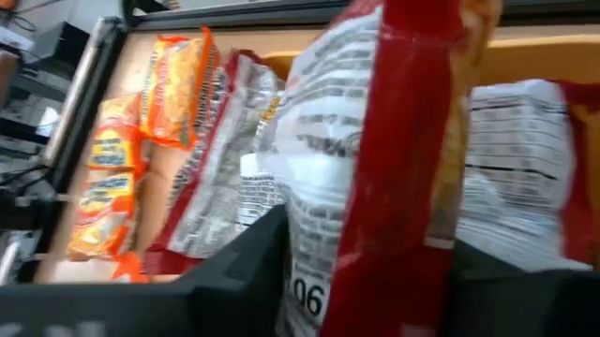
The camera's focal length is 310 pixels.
**Question:** Suppose both were swapped for identical balls at the same spots. Which ball would appear tinier, the red-and-white ramen packet at <363, 158> or the orange packet at <184, 61>? Return JSON.
**Answer:** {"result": "the orange packet"}

**Question:** Seen from the camera, is the motion left or right when the hand shifts sideways from where the red-and-white ramen packet at <363, 158> is to where the orange packet at <184, 61> is? Return JSON.
**Answer:** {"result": "left"}

**Question:** Viewing this image upside down (turned, not mirrored), which side of the red-and-white ramen packet at <363, 158> is the orange packet at <184, 61> on, right or left? Return JSON.
**Answer:** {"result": "right"}

